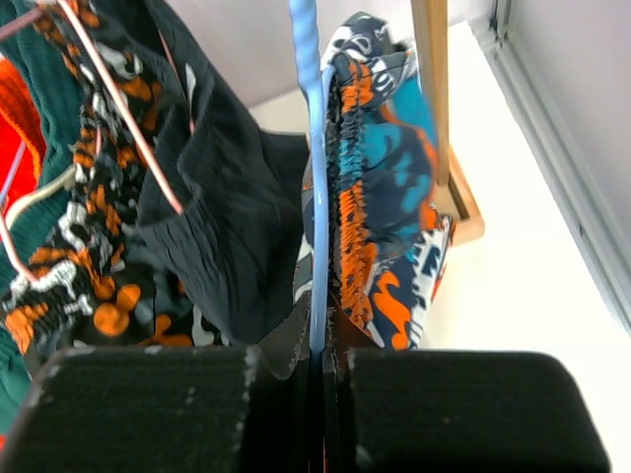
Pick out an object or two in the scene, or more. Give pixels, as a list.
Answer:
- blue hanger [318, 148]

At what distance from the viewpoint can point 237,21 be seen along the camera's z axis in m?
0.593

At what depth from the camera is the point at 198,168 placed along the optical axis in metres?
0.245

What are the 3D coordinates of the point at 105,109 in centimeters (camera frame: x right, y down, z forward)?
(-19.1, -11.5, 33.8)

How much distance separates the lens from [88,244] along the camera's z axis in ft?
0.915

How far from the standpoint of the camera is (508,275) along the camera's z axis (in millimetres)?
534

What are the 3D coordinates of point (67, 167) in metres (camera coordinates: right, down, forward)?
(-0.210, -0.060, 0.317)

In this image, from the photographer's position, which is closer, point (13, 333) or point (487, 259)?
point (13, 333)

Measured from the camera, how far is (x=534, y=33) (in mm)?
584

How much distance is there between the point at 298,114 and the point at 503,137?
35.0 cm

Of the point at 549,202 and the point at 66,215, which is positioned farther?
the point at 549,202

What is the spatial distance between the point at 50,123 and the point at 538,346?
0.597 metres

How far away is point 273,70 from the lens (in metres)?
0.705

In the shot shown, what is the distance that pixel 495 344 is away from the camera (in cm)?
51.7

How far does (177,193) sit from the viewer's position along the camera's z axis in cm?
22.5

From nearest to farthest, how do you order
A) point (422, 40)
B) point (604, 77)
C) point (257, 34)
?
point (422, 40) → point (604, 77) → point (257, 34)

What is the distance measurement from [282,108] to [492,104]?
36.3 centimetres

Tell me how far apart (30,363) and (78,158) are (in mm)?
174
